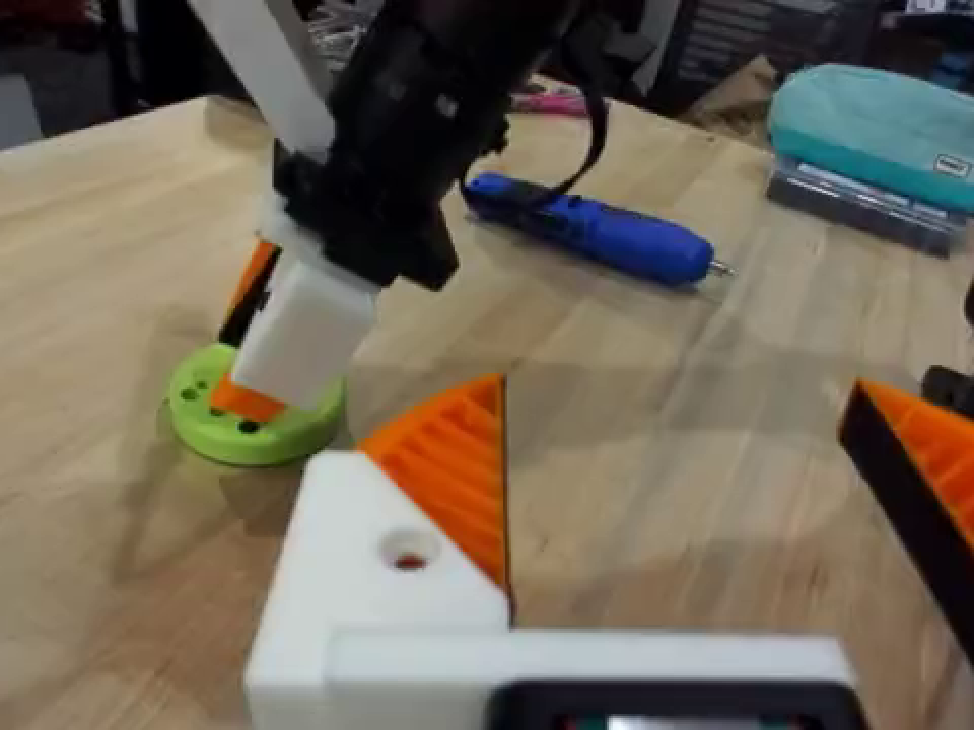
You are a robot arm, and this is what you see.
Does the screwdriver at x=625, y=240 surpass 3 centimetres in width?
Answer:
Yes
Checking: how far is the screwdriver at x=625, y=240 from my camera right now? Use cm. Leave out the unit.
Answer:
57.0
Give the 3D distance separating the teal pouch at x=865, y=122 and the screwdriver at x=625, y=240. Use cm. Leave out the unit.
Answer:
36.8
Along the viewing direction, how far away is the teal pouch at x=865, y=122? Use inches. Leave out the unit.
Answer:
29.8
